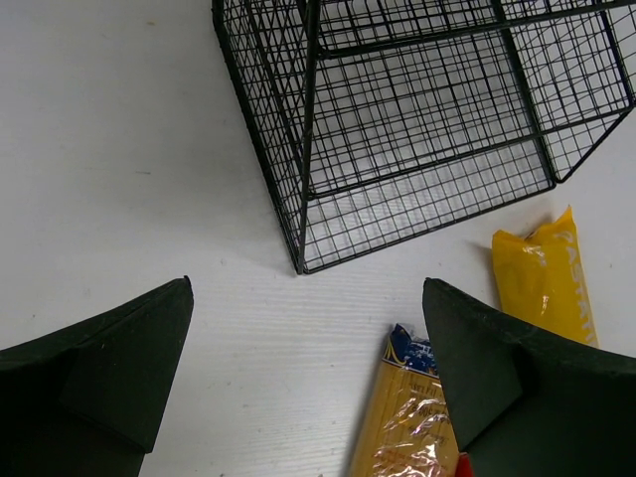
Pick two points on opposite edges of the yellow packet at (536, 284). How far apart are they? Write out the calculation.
Actual size ≈ 6.7 cm
Opposite edges: (499, 292), (584, 276)
Apparent size = √((584 − 499)² + (292 − 276)²) = 86 px
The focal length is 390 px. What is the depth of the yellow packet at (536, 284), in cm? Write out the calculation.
Distance from the camera = focal length × actual size / apparent size = 390 × 6.7 / 86 = 30.4 cm
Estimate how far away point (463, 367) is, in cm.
10.9
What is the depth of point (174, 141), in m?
0.274
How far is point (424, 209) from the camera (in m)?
0.319
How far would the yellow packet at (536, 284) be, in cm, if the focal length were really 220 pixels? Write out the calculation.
Distance from the camera = focal length × actual size / apparent size = 220 × 6.7 / 86 = 17.1 cm
